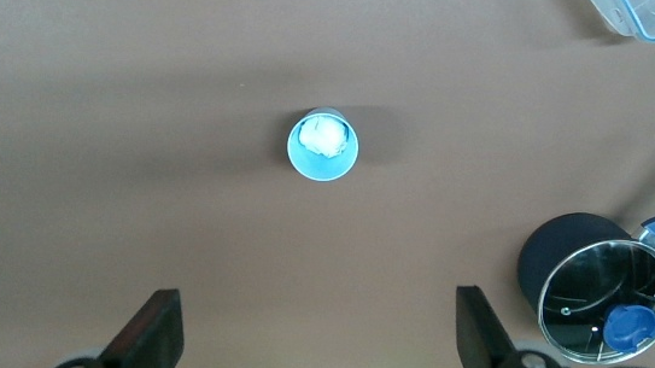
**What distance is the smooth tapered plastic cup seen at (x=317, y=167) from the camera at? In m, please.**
0.554 metres

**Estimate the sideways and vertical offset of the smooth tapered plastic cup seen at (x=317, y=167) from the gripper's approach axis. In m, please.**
left by 0.025 metres, then down by 0.037 metres

